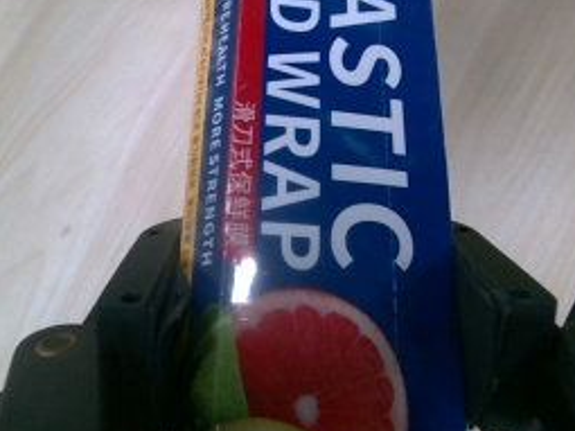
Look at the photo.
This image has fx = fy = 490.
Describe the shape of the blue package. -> It is a long rectangular box.
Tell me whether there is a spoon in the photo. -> No, there isn't.
Guess how far the box at x=332, y=122 is from the lens. -> 9.2 centimeters
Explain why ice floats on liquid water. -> Ice floats because water expands as it freezes, making ice less dense than liquid water.
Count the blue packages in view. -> Just one.
